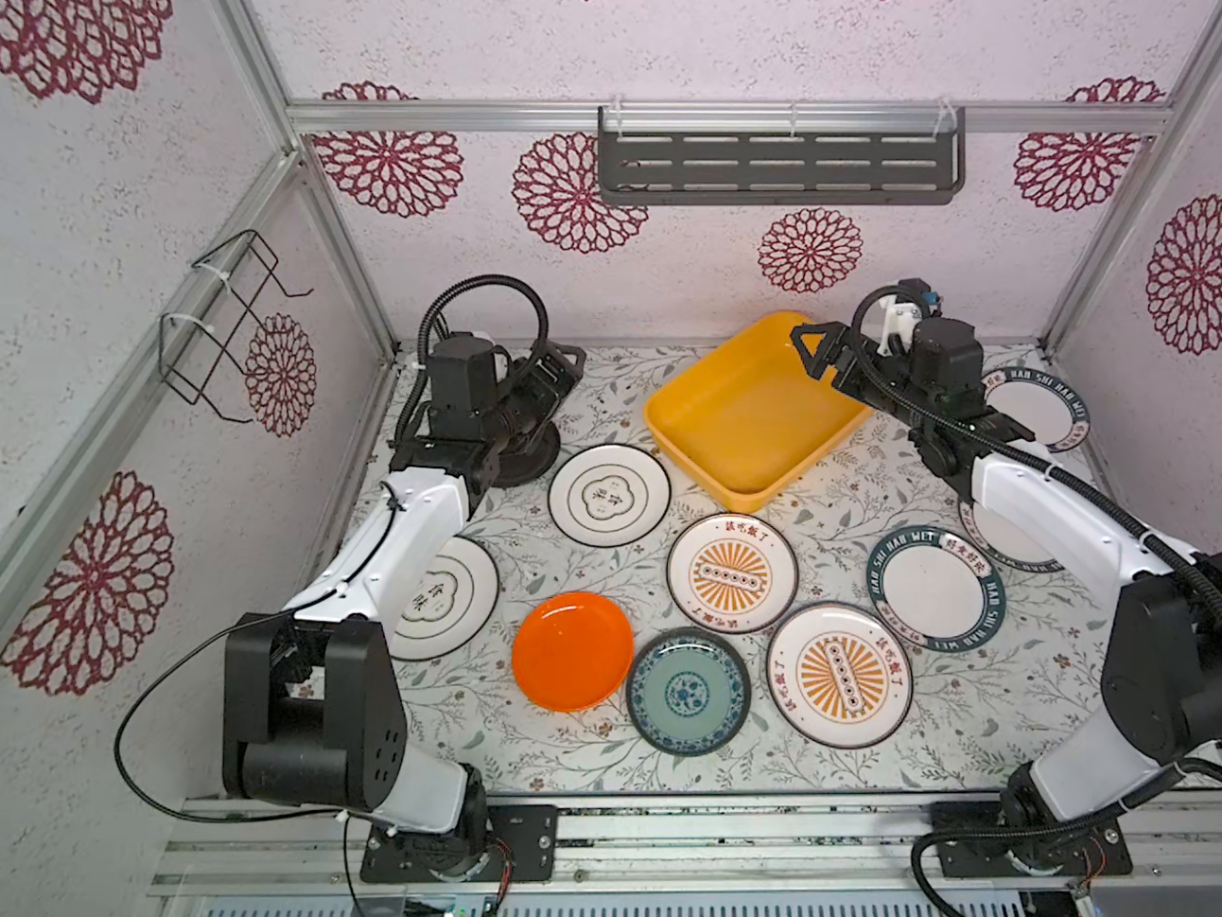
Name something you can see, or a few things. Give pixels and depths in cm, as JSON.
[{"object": "orange plate", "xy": [575, 651], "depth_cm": 87.5}, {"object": "teal patterned plate", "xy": [688, 692], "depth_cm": 85.8}, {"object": "black wire rack", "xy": [201, 351], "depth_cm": 76.8}]
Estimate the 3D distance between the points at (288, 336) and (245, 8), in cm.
40.8
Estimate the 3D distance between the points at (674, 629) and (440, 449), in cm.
42.2
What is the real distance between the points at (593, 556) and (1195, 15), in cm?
103.4
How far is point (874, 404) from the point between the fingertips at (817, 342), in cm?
12.7
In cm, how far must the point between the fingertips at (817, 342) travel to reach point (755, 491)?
23.1
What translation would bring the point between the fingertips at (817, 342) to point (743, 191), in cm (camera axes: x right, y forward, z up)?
-8.3, 9.9, 21.5
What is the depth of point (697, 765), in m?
0.808
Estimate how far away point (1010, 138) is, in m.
1.008
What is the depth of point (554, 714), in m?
0.845
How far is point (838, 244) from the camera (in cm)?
114.7
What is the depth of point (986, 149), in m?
1.014
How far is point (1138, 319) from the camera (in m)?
1.071
